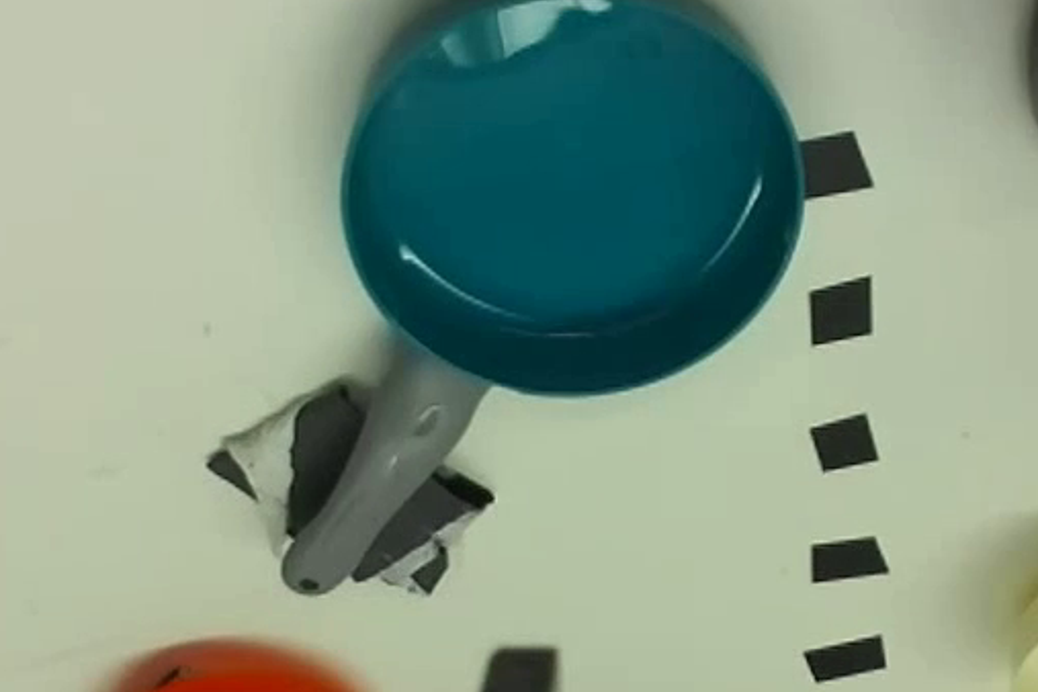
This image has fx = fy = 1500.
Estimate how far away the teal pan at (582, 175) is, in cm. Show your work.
Physical size ≈ 9.8 cm
Opposite edges: (373, 80), (567, 394)
Size in the image = √((567 − 373)² + (394 − 80)²) = 369 px
Depth = focal length × physical size / size in the image = 1500 × 9.8 / 369 = 39.8 cm
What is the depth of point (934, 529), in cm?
49.8
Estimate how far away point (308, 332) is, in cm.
41.8
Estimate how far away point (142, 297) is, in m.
0.404
